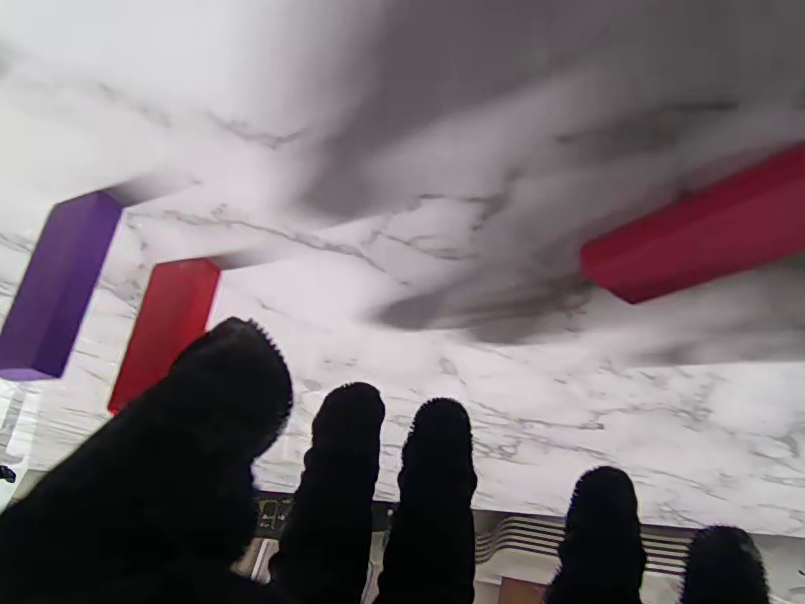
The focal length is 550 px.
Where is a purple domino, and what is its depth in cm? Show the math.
Position in the image: (61, 276)
Endpoints: (20, 380), (94, 192)
Size in pixels = √((94 - 20)² + (380 - 192)²) = 202 px
Actual size ≈ 4.4 cm
Distance = focal length · actual size / size in pixels = 550 · 4.4 / 202 = 12.0 cm
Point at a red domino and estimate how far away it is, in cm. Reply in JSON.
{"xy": [781, 208], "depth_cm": 8.7}
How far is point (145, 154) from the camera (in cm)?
10.8
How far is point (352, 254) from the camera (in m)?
0.131
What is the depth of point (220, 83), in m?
0.088
